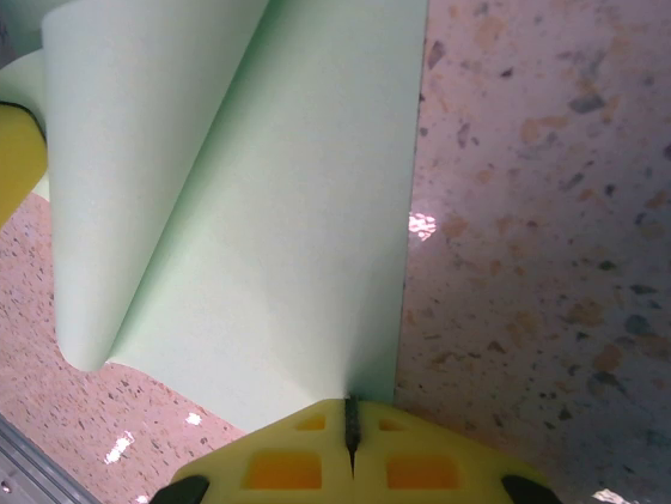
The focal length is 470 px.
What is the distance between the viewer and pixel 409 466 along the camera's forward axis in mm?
71

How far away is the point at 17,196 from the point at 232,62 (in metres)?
0.06

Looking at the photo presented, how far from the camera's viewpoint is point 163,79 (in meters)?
0.07

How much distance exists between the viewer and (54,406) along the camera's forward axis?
0.21m

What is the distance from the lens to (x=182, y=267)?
0.10m

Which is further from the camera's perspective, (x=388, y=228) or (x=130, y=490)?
(x=130, y=490)

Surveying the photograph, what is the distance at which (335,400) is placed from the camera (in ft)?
0.29

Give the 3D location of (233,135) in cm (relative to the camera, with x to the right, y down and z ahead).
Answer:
(-1.7, -1.9, 7.9)

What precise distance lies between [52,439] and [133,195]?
211mm

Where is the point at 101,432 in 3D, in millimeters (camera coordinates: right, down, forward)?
(-94, 73, 189)

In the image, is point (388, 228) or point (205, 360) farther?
point (205, 360)

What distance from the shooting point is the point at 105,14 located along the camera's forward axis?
0.07 metres

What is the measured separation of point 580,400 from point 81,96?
89 mm

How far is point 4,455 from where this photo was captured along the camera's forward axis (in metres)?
0.33

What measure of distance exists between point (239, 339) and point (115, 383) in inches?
3.14

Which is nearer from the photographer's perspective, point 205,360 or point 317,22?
point 317,22

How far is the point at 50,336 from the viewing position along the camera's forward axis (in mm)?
174

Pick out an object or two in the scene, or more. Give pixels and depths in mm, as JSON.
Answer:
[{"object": "sheet", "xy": [286, 235], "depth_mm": 82}]
